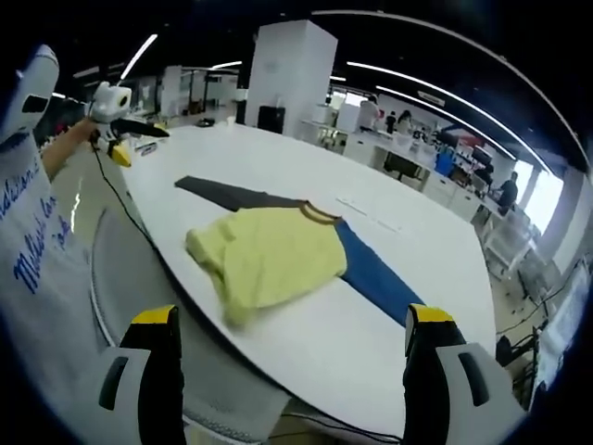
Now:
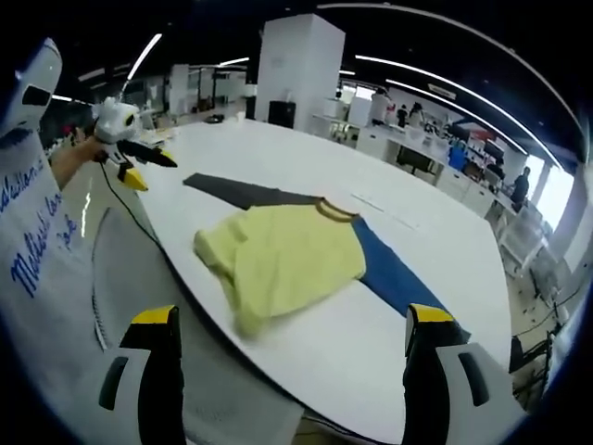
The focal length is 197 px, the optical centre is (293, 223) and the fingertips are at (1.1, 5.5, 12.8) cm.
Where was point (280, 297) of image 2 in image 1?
[266, 292]
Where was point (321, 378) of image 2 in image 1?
[305, 368]
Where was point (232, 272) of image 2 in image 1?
[221, 268]
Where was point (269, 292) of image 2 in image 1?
[255, 287]
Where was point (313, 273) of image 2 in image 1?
[297, 270]
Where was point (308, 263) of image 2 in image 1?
[292, 261]
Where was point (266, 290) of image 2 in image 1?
[253, 286]
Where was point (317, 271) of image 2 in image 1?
[300, 268]
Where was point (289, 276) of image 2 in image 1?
[274, 273]
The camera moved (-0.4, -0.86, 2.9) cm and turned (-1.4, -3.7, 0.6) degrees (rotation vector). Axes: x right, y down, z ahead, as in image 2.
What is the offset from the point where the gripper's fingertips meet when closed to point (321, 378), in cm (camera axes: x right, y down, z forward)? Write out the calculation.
In image 1: (305, 368)
Lens distortion: too large to triangulate
Depth ≈ 21.9 cm
Right of the camera ≈ 4.1 cm
Down from the camera ≈ 22.7 cm
From the fingertips = (right, down, depth) − fingertips = (4.1, 22.7, 21.9) − (1.1, 5.5, 12.8) = (3.0, 17.2, 9.1) cm
Is that point where the fingertips would close? no
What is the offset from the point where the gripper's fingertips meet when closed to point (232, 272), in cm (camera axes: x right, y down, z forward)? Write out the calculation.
In image 1: (221, 268)
Lens distortion: small
With the camera's turn undone = (221, 268) rotated by (1.4, 3.7, -0.6) degrees = (236, 263)
Parallax in y = 263 − 272 = -9 px, too small to triangulate
Depth ≈ 33.2 cm
Right of the camera ≈ -10.9 cm
Down from the camera ≈ 8.7 cm
From the fingertips = (right, down, depth) − fingertips = (-10.9, 8.7, 33.2) − (1.1, 5.5, 12.8) = (-12.0, 3.2, 20.4) cm
Is that point where the fingertips would close? no
